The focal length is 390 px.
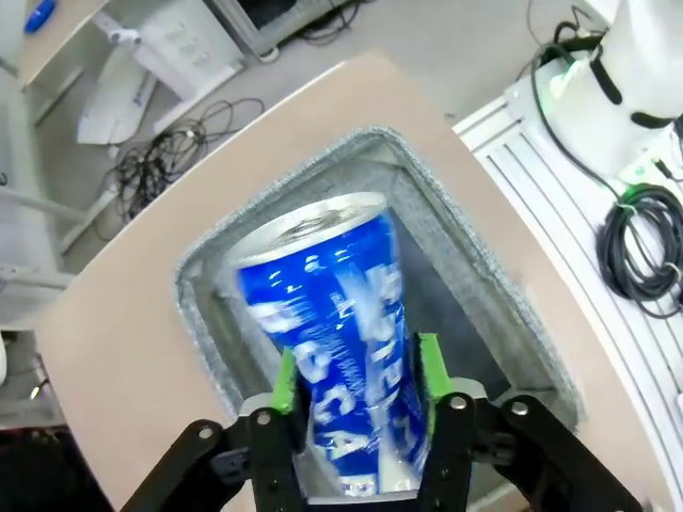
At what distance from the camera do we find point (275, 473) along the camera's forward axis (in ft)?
0.275

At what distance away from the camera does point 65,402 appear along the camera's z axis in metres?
0.405

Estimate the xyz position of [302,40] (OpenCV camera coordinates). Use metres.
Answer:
(-0.161, -0.882, 1.359)

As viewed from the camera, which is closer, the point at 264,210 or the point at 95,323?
the point at 264,210

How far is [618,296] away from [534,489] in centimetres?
45.5

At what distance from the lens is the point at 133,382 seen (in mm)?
385

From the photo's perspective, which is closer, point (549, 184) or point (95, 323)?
point (95, 323)

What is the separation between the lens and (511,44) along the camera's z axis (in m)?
1.190

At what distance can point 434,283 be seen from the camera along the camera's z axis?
330mm

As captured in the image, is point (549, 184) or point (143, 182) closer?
point (549, 184)

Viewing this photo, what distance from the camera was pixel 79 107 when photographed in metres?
1.616

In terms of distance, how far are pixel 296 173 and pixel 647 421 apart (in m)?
0.550

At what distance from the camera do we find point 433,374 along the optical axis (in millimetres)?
116

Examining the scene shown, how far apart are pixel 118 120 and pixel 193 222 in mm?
1429

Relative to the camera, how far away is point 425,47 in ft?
4.130

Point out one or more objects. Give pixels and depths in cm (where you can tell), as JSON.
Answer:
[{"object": "blue can", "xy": [331, 321], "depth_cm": 11.1}, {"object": "basket", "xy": [427, 203]}]

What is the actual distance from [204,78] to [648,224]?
149.2 cm

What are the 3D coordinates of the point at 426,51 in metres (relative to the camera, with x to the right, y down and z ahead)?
(0.305, -0.772, 1.254)
